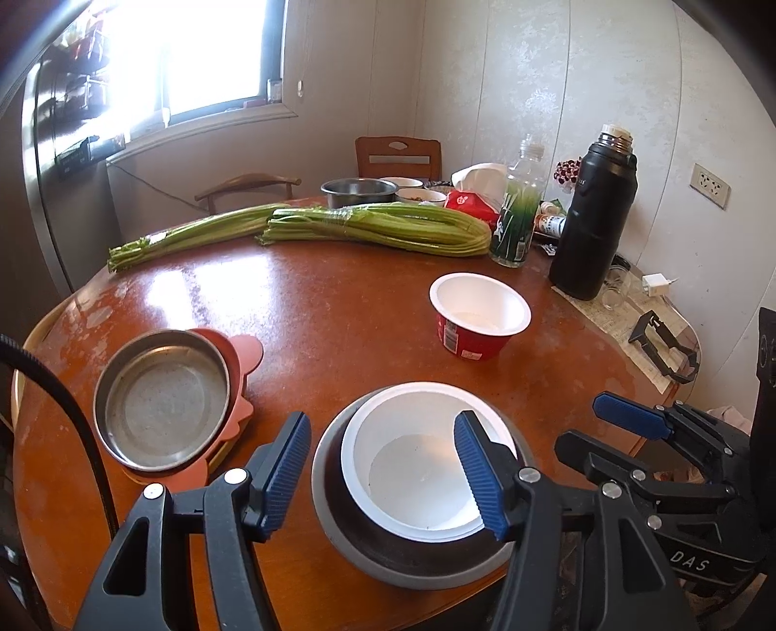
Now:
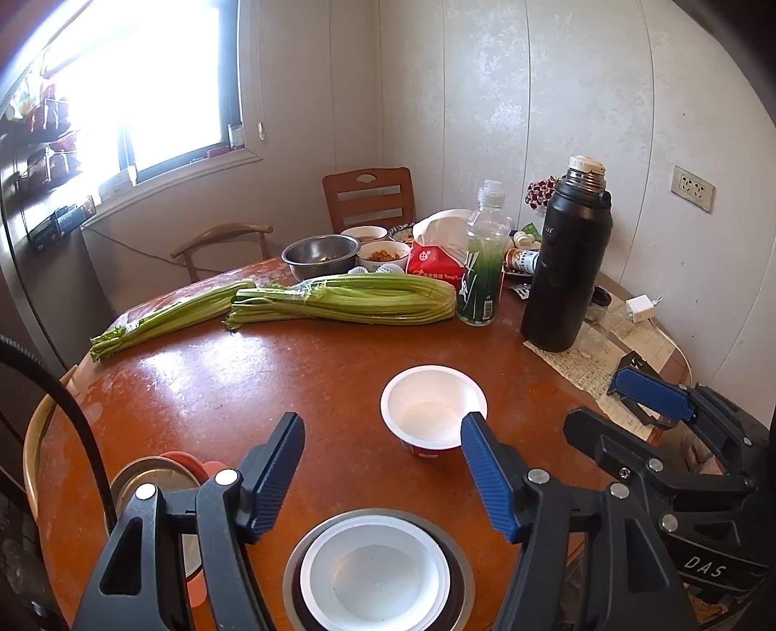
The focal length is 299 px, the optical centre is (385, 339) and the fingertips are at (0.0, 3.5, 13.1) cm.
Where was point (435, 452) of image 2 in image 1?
[480, 348]
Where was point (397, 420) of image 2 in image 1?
[446, 308]
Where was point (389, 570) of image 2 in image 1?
[435, 463]
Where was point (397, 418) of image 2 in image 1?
[446, 307]
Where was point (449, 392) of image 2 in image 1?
[492, 302]
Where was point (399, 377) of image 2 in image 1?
[445, 278]
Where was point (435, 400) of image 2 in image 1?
[476, 311]
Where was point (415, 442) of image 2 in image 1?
[464, 325]
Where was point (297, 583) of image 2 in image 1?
[332, 464]
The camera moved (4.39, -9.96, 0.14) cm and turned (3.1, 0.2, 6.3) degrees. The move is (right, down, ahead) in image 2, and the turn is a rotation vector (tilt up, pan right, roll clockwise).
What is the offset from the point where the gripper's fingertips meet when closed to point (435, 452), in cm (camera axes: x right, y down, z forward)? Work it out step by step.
Same point in image 1: (480, 348)
Lens distortion: too large to triangulate
Depth ≈ 29.1 cm
Right of the camera ≈ 5.2 cm
Down from the camera ≈ 11.7 cm
Offset = (right, down, depth) - fingertips = (5.2, 11.7, 29.1) - (0.0, 3.5, 13.1) = (5.2, 8.2, 16.0) cm
Between the fingers? no
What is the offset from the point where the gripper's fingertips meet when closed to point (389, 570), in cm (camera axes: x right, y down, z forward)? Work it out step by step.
Same point in image 1: (435, 463)
Lens distortion: too large to triangulate
Depth ≈ 19.9 cm
Right of the camera ≈ 0.3 cm
Down from the camera ≈ 19.7 cm
Offset = (right, down, depth) - fingertips = (0.3, 19.7, 19.9) - (0.0, 3.5, 13.1) = (0.3, 16.2, 6.8) cm
Between the fingers? no
